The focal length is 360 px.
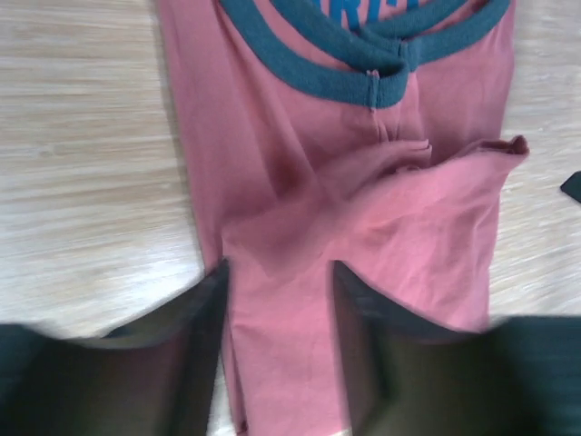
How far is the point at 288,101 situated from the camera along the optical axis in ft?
0.620

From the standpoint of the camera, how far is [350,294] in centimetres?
10.5

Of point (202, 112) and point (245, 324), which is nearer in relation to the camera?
point (202, 112)

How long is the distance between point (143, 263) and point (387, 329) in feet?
0.479

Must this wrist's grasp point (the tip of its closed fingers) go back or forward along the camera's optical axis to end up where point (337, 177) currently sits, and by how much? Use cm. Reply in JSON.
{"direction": "forward", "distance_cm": 3.9}

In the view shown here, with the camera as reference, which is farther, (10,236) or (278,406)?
(278,406)

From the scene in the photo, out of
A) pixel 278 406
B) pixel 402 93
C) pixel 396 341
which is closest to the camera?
pixel 396 341

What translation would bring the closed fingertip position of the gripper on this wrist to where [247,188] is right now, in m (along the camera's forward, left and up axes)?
(0.031, 0.019, 0.034)

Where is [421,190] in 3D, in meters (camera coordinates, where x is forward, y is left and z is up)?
(0.201, -0.074, 0.017)

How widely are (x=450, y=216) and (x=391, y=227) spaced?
0.175 ft

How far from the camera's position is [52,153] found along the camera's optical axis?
15.3 cm

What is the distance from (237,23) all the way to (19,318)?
17.2cm

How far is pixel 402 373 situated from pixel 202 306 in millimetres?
55

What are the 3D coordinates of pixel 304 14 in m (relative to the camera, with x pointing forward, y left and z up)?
(0.176, -0.007, 0.102)

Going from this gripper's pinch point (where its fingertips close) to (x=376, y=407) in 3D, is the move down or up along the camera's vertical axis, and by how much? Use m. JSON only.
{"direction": "down", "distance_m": 0.024}

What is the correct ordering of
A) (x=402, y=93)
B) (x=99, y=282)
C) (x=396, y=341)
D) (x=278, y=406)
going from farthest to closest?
(x=278, y=406), (x=402, y=93), (x=99, y=282), (x=396, y=341)

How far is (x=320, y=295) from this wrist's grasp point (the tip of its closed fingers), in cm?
6.9

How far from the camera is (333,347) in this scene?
22.9 cm

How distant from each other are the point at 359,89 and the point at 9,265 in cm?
18.9

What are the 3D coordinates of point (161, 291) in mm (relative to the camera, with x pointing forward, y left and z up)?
(192, 70, -38)

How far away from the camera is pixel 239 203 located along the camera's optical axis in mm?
180

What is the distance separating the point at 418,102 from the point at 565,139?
0.617ft

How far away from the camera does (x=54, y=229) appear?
0.530 ft

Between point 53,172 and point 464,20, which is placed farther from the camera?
point 464,20

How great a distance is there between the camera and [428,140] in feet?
0.742

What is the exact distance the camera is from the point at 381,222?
21.0 centimetres

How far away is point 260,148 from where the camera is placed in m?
0.182
